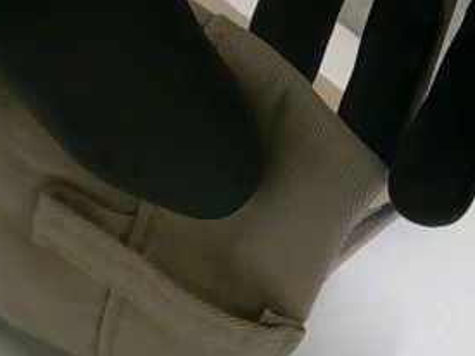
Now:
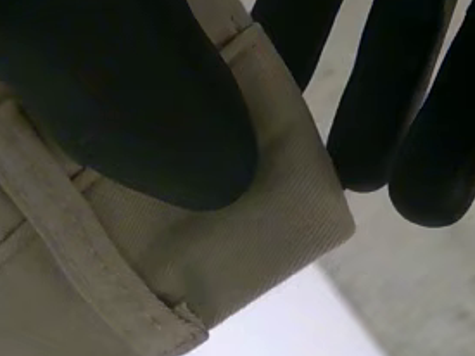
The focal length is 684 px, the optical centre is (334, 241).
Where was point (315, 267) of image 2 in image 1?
hidden
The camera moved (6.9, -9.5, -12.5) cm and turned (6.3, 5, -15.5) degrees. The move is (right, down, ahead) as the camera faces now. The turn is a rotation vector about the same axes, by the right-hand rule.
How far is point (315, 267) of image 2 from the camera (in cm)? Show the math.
Same point in image 1: hidden, so can't triangulate
Estimated depth ≈ 81.1 cm
